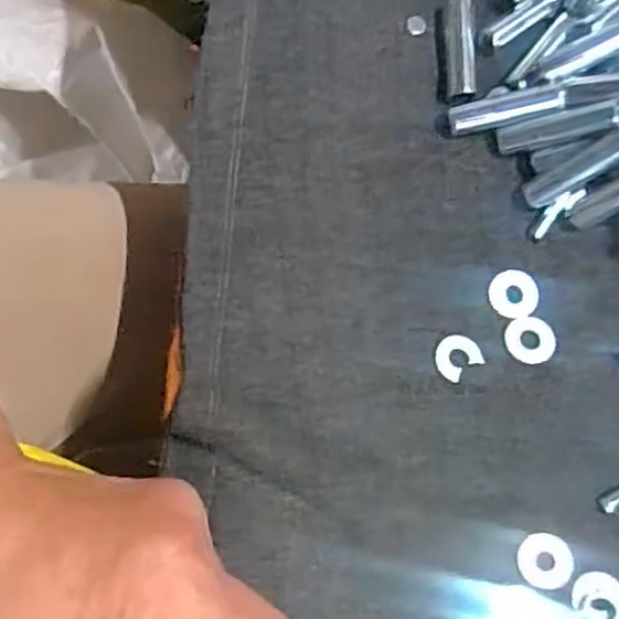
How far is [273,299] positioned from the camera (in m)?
0.285

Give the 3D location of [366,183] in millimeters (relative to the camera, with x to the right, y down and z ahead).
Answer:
(22, -51, 310)

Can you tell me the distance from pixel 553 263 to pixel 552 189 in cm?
3.0

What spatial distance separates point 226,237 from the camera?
11.47 inches

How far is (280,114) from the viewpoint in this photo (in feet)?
1.002

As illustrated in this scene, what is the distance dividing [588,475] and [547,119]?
13.9 centimetres

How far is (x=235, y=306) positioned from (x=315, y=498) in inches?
3.01

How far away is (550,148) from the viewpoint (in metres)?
0.316

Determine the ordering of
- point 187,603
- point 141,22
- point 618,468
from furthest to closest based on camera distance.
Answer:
point 141,22 → point 618,468 → point 187,603

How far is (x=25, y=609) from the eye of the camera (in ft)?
0.632

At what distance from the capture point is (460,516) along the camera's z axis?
29.2 cm

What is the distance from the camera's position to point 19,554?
7.69 inches

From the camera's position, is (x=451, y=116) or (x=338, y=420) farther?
(x=451, y=116)

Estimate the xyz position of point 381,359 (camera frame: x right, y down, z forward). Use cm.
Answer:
(2.6, 1.9, 29.5)

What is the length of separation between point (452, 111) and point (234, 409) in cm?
15.1

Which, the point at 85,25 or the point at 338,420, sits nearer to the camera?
the point at 338,420

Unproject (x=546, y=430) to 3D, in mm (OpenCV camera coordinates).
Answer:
(89, 46, 304)

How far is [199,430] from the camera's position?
26.6 centimetres

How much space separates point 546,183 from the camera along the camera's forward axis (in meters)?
0.314

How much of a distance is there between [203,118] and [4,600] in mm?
194

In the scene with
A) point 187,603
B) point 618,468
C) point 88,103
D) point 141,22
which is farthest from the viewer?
point 141,22

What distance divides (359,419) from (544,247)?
10.5 cm

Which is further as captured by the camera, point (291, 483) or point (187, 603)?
point (291, 483)
